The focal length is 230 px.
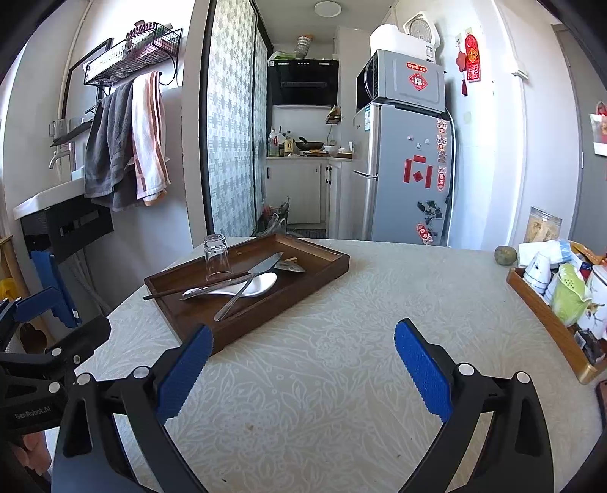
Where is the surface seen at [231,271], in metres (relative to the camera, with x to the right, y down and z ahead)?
(-0.112, 0.026, 0.358)

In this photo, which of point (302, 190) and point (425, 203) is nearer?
point (425, 203)

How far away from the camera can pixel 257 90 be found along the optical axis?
156.9 cm

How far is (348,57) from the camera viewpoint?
161.2 centimetres

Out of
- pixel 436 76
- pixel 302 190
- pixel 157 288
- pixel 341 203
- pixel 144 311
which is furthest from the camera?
pixel 302 190

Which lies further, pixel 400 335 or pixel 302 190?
pixel 302 190

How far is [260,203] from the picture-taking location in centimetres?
198.8

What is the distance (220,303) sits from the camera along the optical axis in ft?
0.935

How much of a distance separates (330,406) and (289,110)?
264.6cm

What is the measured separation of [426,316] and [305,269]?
0.639 ft

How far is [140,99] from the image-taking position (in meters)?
0.410

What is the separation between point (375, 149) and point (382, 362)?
0.819m

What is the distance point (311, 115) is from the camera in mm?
2194

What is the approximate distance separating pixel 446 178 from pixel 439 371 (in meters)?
1.022

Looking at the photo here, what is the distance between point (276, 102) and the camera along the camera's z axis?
2.124 metres

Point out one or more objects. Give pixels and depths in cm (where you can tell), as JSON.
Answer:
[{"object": "dark wooden tray", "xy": [190, 322]}, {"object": "upside-down clear glass", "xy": [217, 258]}, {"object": "jar", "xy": [541, 225]}, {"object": "round fruit", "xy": [505, 256]}, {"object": "metal spoon", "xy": [231, 303], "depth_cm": 25.7}, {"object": "fridge", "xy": [410, 174], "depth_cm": 83.6}]

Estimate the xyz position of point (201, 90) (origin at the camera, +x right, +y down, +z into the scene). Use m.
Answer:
(-0.410, -0.670, 0.703)

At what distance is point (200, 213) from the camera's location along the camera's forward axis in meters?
0.788
